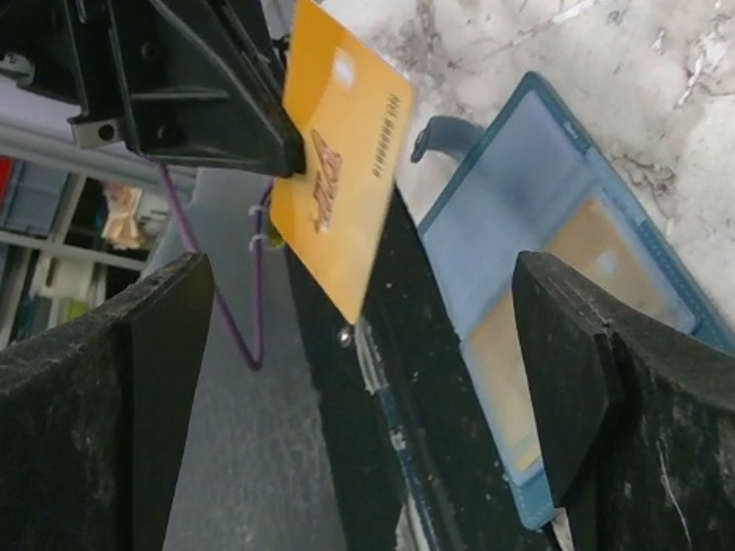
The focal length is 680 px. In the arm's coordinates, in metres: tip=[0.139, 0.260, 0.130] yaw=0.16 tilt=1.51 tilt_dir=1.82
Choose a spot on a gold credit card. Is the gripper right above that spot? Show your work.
Gold credit card: at (347, 92)
Where the gripper would land: (706, 358)
Error right in the picture ≈ -0.004 m
Error up in the picture ≈ 0.050 m
Picture right, in the arm's axes = (cos(yaw), sin(yaw)) = (cos(0.16), sin(0.16)) = (0.987, 0.159)
Picture up, in the arm's axes = (-sin(yaw), cos(yaw)) = (-0.159, 0.987)
Move = error right · picture right + error up · picture up = -0.004 · (0.987, 0.159) + 0.050 · (-0.159, 0.987) = (-0.012, 0.049) m
Target = tip + move = (0.139, 0.260) + (-0.012, 0.049) = (0.127, 0.309) m
Length of the move = √((-0.012)² + 0.049²) = 0.050 m
Lined up (within 0.02 m)? 0.050 ≥ 0.02, so no
